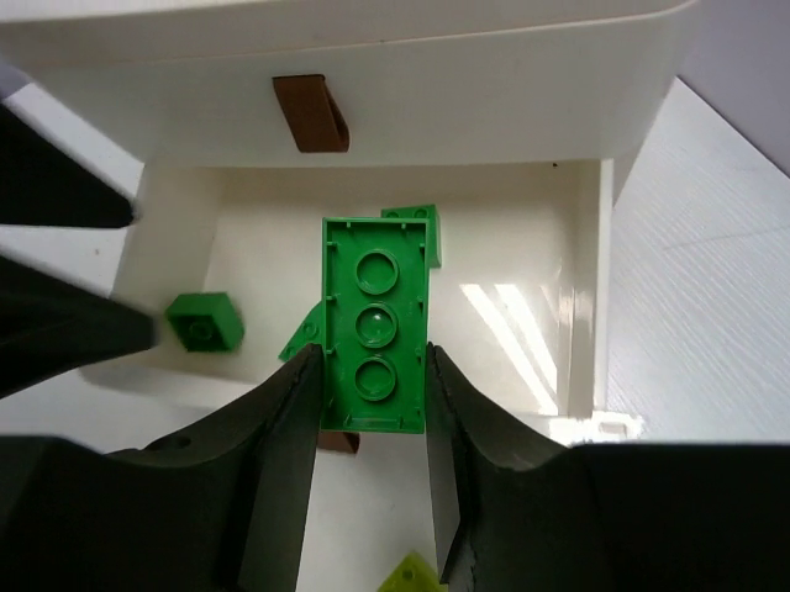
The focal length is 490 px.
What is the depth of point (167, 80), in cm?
18.6
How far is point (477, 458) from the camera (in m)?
0.068
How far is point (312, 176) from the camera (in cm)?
31.0
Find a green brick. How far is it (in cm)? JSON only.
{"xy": [417, 572], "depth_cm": 30.2}
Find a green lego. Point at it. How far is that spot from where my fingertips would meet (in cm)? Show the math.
Where the fingertips would meet: at (374, 357), depth: about 14.9 cm
Green lego: at (374, 327), depth: about 14.4 cm
Ahead = object depth - fingertip depth = 14.4 - 14.9 = -0.5 cm
Right of the fingertips: about 0.0 cm
Down from the fingertips: about -0.9 cm
Distance = sqrt(ahead^2 + right^2 + down^2) = sqrt((-0.5)^2 + 0.0^2 + (-0.9)^2) = 1.0 cm
